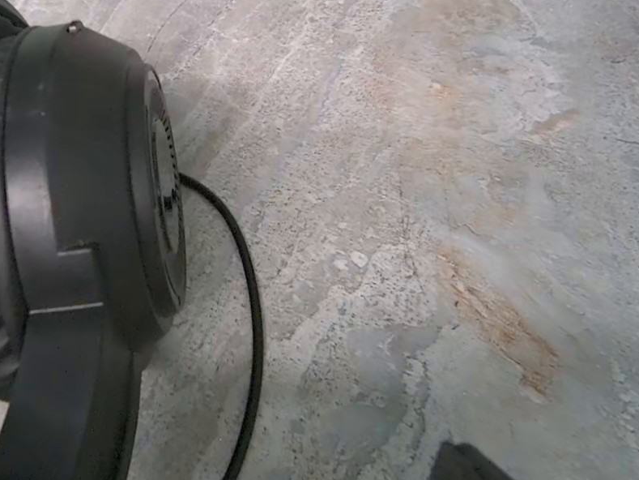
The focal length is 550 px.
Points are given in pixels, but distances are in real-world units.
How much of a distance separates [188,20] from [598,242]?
211 millimetres

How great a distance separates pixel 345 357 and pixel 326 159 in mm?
85

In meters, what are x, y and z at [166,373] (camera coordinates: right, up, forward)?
(-0.052, -0.043, 0.187)

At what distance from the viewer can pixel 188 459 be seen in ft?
0.57

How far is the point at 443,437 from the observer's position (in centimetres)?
19.7

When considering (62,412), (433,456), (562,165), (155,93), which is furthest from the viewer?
(562,165)

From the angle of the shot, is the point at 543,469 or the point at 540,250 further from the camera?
the point at 540,250

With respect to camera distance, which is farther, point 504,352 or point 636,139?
point 636,139

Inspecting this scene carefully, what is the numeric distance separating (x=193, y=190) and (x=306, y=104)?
0.244 ft

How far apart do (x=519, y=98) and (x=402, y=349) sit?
0.473 feet

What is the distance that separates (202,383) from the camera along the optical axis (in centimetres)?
18.9

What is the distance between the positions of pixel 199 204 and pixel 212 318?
49mm

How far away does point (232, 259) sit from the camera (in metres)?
0.22

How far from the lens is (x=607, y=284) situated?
240 millimetres

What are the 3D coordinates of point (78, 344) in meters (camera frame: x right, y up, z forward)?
(-0.052, -0.022, 0.114)

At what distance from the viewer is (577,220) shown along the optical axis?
255 millimetres

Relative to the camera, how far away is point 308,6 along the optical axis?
0.31m

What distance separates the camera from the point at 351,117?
0.881 ft

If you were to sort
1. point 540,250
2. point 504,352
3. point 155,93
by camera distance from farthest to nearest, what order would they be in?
point 540,250 > point 504,352 > point 155,93

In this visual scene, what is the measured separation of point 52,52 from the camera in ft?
0.41

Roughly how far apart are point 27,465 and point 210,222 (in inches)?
5.12

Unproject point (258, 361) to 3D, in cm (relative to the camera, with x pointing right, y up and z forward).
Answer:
(-2.2, -3.8, 19.2)

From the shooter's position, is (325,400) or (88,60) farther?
(325,400)
